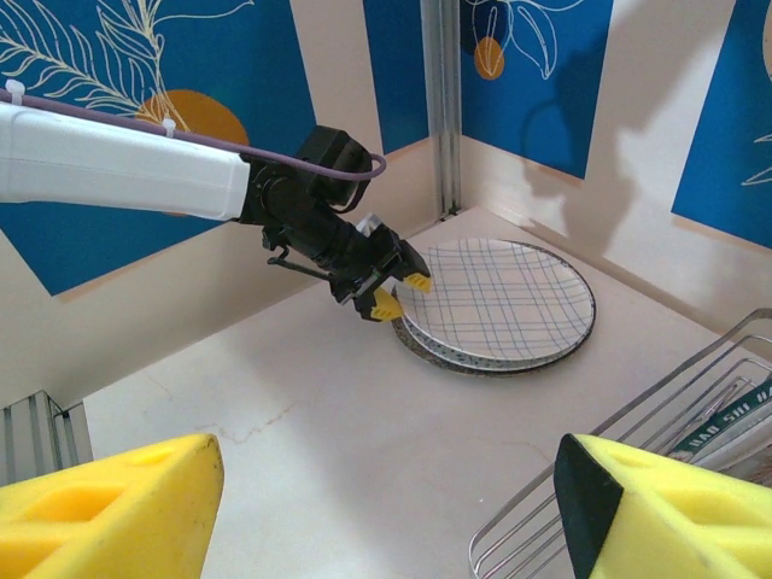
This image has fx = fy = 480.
Input: quick check: the dish rack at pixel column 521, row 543 left or right of the tool tip
Tell me briefly.
Output: Hmm, right.
Input: How far does the TCP still need to travel forward to reach the level of the dish rack? A rough figure will do. Tell me briefly.
Output: 0.21 m along the approach axis.
